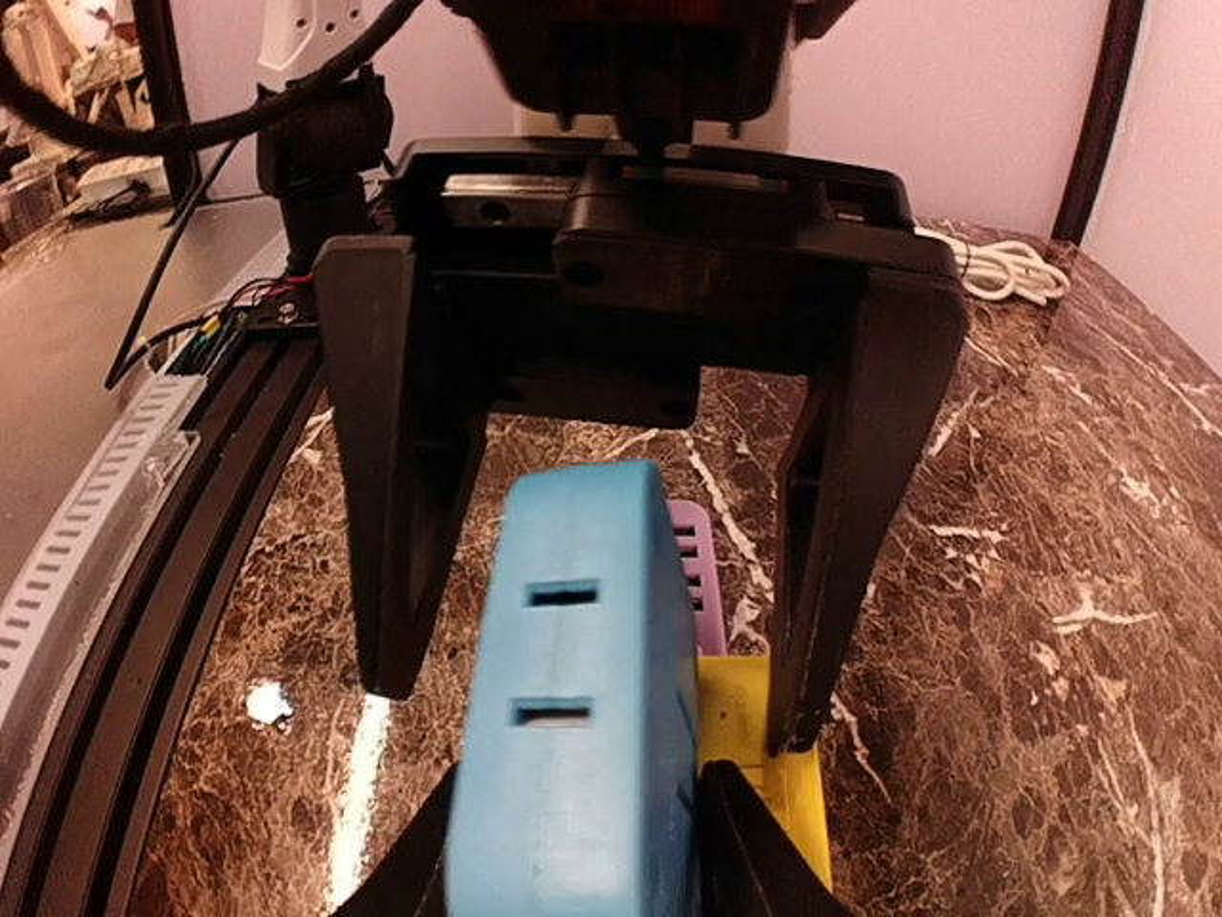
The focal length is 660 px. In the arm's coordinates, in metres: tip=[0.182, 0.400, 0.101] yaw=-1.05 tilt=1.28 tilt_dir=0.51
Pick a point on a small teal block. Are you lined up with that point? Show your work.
Small teal block: at (569, 816)
Where the gripper would land if lowered straight down: (595, 792)
Gap right in the picture ≈ -0.004 m
Gap up in the picture ≈ -0.016 m
Picture right, in the arm's axes = (cos(yaw), sin(yaw)) = (cos(-1.05), sin(-1.05)) = (0.498, -0.867)
Picture up, in the arm's axes = (-sin(yaw), cos(yaw)) = (0.867, 0.498)
Move = gap right × picture right + gap up × picture up = -0.004 × (0.498, -0.867) + (-0.016) × (0.867, 0.498) = (-0.016, -0.004) m
Target = tip + move = (0.182, 0.400) + (-0.016, -0.004) = (0.166, 0.396) m
Distance to move = √((-0.016)² + (-0.004)²) = 0.016 m
Lined up (within 0.02 m)? 0.016 < 0.02, so yes
